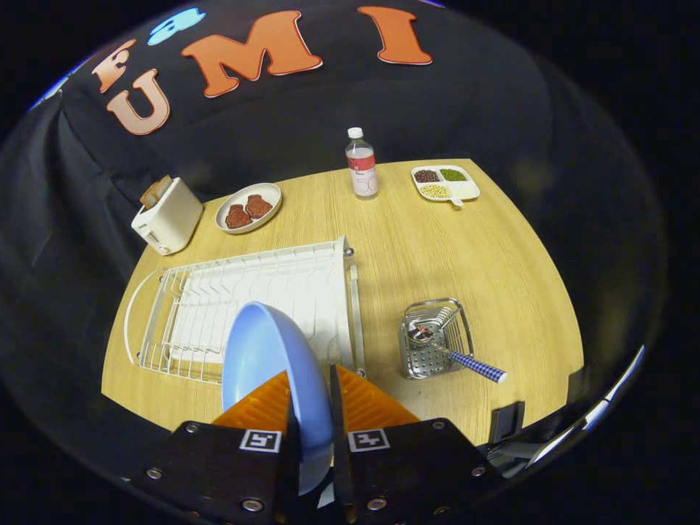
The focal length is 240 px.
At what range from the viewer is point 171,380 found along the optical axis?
1.029 feet

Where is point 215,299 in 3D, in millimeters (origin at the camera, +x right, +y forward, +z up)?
(-269, 421, -84)

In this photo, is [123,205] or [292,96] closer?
[292,96]

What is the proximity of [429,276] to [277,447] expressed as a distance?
1.245 feet

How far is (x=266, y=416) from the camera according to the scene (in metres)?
0.077

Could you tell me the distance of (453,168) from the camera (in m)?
0.556

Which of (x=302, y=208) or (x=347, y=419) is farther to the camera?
(x=302, y=208)

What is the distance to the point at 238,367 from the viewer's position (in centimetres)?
20.9

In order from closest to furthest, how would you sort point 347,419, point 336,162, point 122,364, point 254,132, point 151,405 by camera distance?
point 347,419 → point 151,405 → point 122,364 → point 254,132 → point 336,162

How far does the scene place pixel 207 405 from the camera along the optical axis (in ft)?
0.930

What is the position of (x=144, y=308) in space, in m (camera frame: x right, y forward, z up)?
(-0.531, 0.441, -0.136)

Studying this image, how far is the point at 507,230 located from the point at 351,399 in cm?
49.3

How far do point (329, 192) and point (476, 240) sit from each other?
37.2 cm

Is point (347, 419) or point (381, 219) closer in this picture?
point (347, 419)

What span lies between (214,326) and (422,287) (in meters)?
0.386

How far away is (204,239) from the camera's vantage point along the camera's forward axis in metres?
0.567

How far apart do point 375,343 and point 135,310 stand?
0.630 m

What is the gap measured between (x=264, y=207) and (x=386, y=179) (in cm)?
32.3

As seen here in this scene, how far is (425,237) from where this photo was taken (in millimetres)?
448

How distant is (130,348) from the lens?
1.205 ft

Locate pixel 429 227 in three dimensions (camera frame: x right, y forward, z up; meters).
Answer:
(0.162, 0.462, 0.082)

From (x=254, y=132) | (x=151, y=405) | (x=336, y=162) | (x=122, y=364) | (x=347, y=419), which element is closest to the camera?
(x=347, y=419)

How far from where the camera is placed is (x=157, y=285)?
1.584 feet
